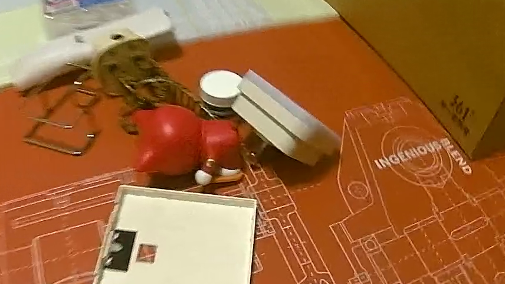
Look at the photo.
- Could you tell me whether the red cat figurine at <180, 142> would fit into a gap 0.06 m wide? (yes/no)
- yes
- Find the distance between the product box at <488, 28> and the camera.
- Roughly 23 cm from the viewpoint.
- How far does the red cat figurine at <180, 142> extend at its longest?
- Roughly 7 cm.
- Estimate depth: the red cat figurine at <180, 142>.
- 27 cm, roughly.
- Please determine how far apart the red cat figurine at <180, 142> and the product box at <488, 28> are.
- Estimated: 23 cm.
